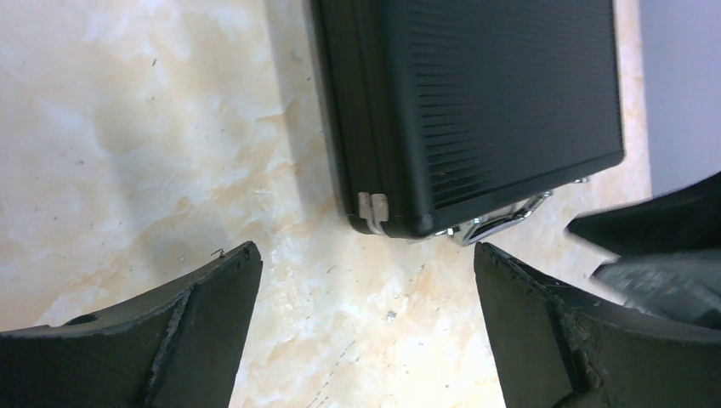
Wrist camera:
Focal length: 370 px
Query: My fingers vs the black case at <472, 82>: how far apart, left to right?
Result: That's 5.9 centimeters to the right.
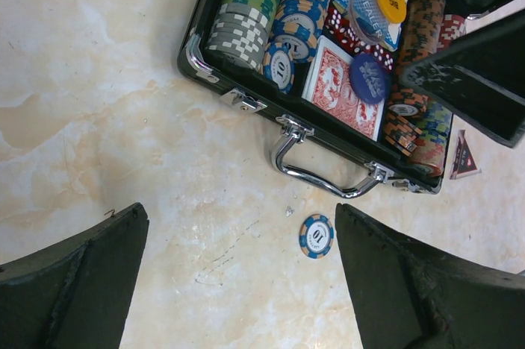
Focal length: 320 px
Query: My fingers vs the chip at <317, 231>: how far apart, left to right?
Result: That's 7.0 centimeters to the right.
